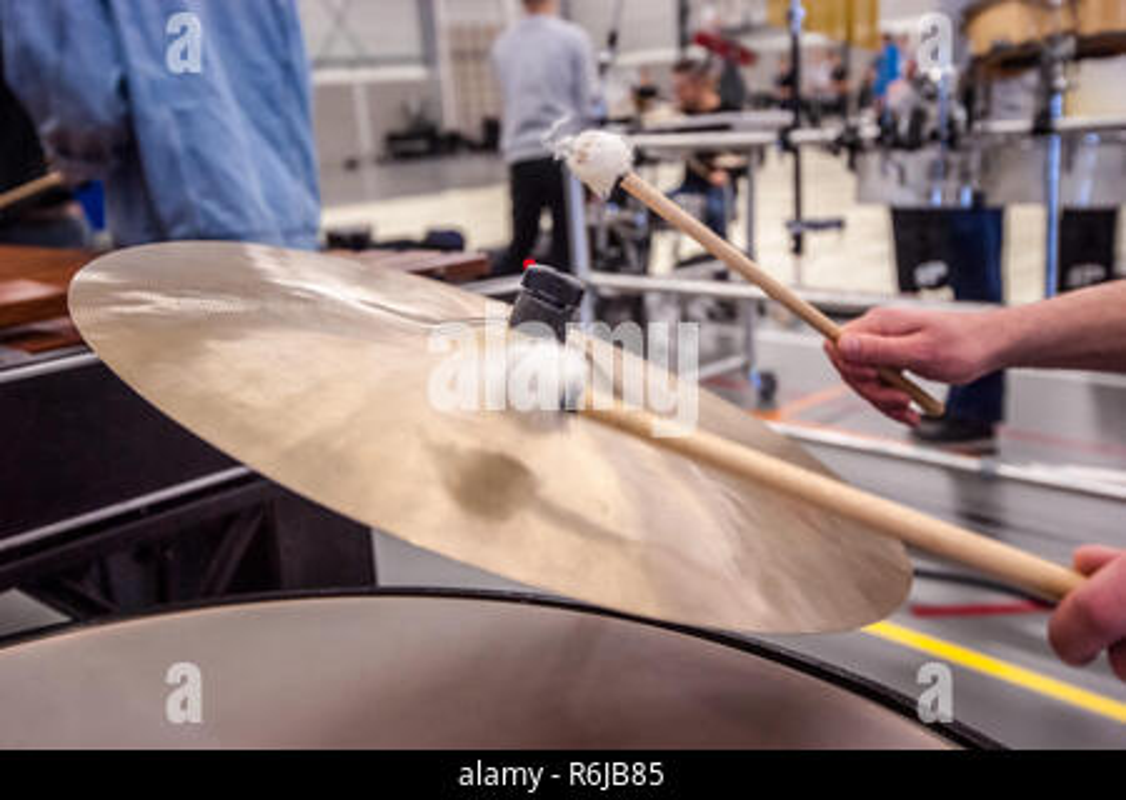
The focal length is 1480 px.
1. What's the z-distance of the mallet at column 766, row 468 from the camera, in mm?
690 mm
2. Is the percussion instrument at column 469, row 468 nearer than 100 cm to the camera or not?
yes
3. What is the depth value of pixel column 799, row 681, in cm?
77.9 cm
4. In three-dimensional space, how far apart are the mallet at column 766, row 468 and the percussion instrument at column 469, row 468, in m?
0.140 m
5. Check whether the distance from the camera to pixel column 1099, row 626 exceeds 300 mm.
yes
